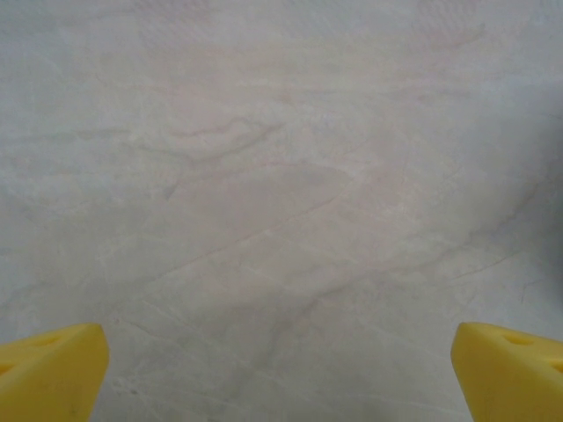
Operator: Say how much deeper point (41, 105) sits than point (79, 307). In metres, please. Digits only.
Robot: 0.087
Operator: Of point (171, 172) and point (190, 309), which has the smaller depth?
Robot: point (190, 309)
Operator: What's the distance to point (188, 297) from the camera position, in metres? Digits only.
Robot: 0.152
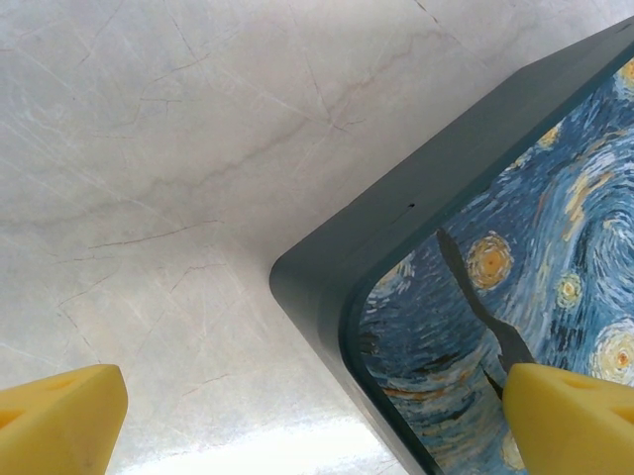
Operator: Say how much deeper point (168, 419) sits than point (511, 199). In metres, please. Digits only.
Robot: 0.048
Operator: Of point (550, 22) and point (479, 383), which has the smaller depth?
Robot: point (479, 383)
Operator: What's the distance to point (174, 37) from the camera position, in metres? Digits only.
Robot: 0.134
